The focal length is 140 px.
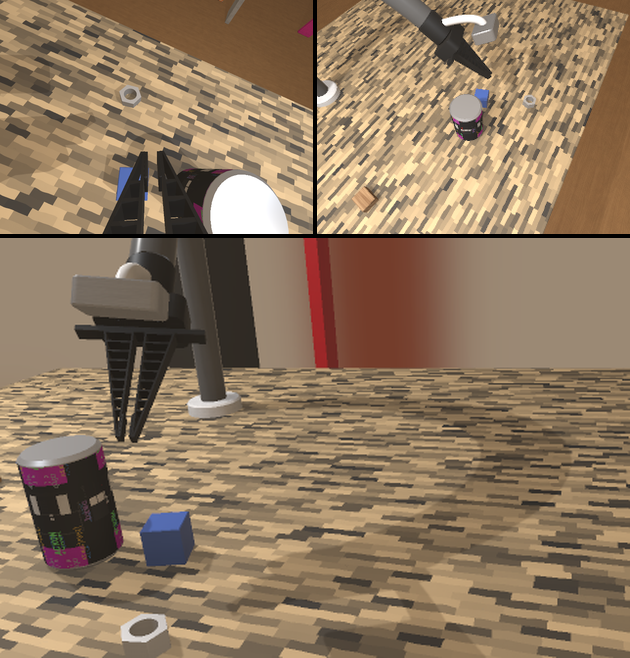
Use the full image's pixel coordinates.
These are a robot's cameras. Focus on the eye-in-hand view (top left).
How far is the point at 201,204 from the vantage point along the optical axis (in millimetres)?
113

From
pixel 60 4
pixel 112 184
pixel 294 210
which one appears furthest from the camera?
pixel 60 4

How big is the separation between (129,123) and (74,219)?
0.476 ft

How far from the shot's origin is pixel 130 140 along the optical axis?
0.728ft

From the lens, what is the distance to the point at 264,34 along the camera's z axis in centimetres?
193.2

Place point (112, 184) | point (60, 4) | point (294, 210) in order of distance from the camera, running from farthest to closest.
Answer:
point (60, 4)
point (294, 210)
point (112, 184)

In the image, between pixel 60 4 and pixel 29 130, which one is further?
pixel 60 4

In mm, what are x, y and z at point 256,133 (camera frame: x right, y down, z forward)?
(190, 32, 265)

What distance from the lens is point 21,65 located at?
23.4cm

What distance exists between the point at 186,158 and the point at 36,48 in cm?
32.5

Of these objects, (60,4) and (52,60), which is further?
(60,4)

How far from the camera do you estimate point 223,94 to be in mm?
283

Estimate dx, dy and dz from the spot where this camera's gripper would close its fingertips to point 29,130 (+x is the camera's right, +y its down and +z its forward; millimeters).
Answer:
(-182, -9, 107)

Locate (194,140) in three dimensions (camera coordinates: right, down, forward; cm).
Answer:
(6.5, 3.9, 24.0)

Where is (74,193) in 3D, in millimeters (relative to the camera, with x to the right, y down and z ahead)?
(-109, 102, 186)

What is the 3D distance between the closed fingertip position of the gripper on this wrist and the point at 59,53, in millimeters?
275

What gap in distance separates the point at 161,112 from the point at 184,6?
2.195 metres

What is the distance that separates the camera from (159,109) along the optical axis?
0.248 meters

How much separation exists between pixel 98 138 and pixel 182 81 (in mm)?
187

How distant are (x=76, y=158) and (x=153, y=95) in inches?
6.20

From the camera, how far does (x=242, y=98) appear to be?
0.288 metres

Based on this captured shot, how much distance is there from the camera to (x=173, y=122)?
0.802 feet

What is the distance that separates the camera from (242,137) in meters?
0.257

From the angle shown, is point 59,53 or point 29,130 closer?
point 29,130

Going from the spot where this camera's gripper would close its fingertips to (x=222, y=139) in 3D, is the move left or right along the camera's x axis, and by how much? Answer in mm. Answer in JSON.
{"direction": "right", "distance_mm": 121}

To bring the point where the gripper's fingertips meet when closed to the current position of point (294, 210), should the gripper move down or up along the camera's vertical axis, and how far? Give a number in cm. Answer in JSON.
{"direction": "down", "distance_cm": 12.4}

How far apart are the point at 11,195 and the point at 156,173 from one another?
0.608 feet
